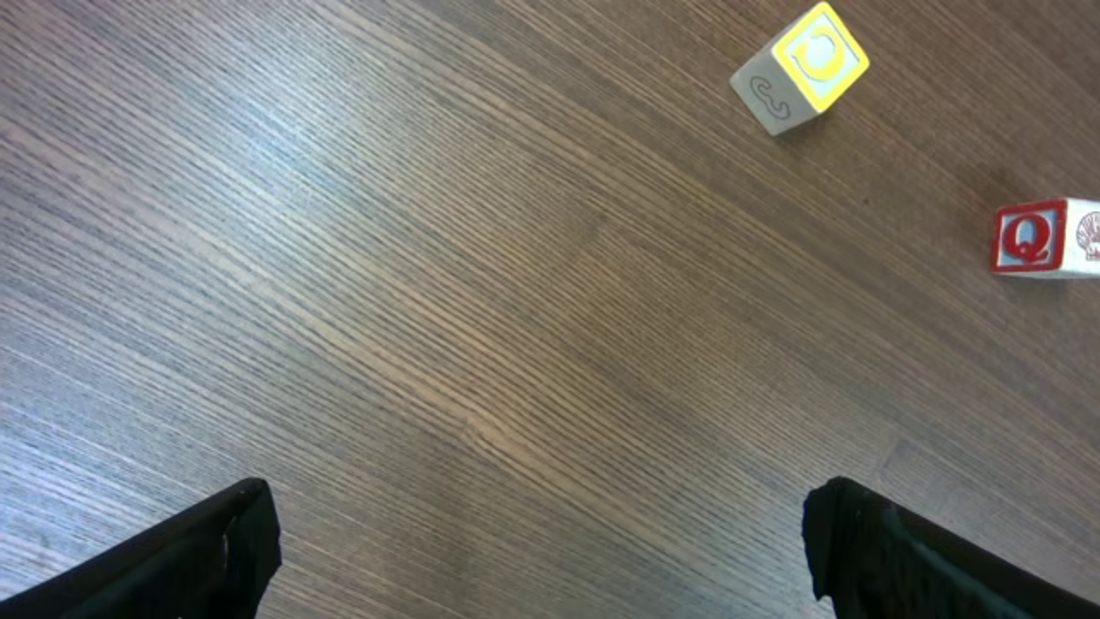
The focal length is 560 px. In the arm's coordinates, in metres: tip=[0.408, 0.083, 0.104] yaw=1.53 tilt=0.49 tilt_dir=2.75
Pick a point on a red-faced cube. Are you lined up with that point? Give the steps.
Red-faced cube: pixel (1049, 231)
Spot straight below the gripper: (493, 399)
Offset right in the image ≈ 0.226 m
Offset up in the image ≈ 0.068 m
Image right, in the arm's axes = (cos(yaw), sin(yaw)) = (cos(1.53), sin(1.53)) = (0.041, 0.999)
Image up, in the arm's axes = (-sin(yaw), cos(yaw)) = (-0.999, 0.041)
Move = offset right × image right + offset up × image up = 0.226 × (0.041, 0.999) + 0.068 × (-0.999, 0.041) = (-0.059, 0.229) m
Target = tip + move = (0.408, 0.083) + (-0.059, 0.229) = (0.349, 0.312) m
Distance to move = √((-0.059)² + 0.229²) = 0.236 m
Lined up (within 0.02 m)? 0.236 ≥ 0.02, so no
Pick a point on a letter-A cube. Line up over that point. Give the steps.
Letter-A cube: pixel (793, 79)
Spot straight below the gripper: (493, 399)
Offset right in the image ≈ 0.103 m
Offset up in the image ≈ 0.117 m
Image right, in the arm's axes = (cos(yaw), sin(yaw)) = (cos(1.53), sin(1.53)) = (0.041, 0.999)
Image up, in the arm's axes = (-sin(yaw), cos(yaw)) = (-0.999, 0.041)
Move = offset right × image right + offset up × image up = 0.103 × (0.041, 0.999) + 0.117 × (-0.999, 0.041) = (-0.113, 0.108) m
Target = tip + move = (0.408, 0.083) + (-0.113, 0.108) = (0.295, 0.191) m
Distance to move = √((-0.113)² + 0.108²) = 0.156 m
Lined up already (within 0.02 m)? 0.156 ≥ 0.02, so no
